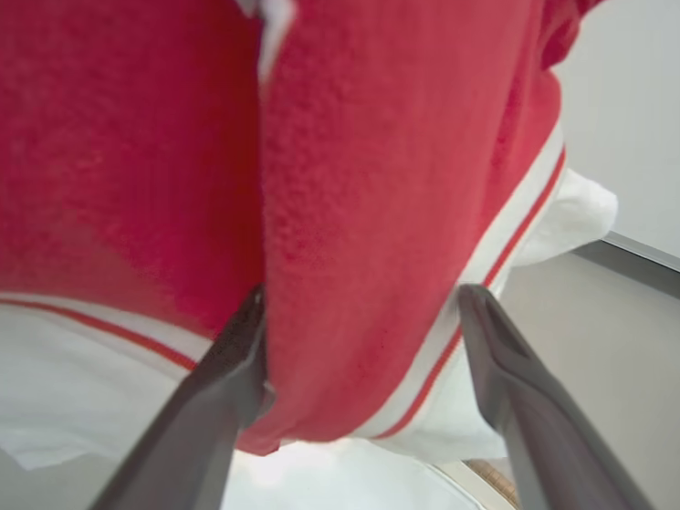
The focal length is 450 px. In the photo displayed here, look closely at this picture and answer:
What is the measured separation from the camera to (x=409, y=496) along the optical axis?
15.02 inches

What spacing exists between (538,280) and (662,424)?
23.1 cm

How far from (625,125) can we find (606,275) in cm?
24.1

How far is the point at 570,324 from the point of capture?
587 mm

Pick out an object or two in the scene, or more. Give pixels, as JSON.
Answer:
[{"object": "basket", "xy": [496, 480]}, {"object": "garment", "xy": [43, 113]}]

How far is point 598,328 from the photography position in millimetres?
579

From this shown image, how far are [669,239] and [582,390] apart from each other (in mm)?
220

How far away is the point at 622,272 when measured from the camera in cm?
64.6

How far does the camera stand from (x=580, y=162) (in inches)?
21.68

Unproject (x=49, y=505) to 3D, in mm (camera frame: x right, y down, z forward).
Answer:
(-290, 252, 445)

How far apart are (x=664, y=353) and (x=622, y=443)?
6.00 inches

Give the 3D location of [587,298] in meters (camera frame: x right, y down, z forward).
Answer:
(0.347, 0.062, 0.615)

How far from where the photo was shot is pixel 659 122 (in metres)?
0.47

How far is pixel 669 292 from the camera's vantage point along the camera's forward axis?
24.27 inches

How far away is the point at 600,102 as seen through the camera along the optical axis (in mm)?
498
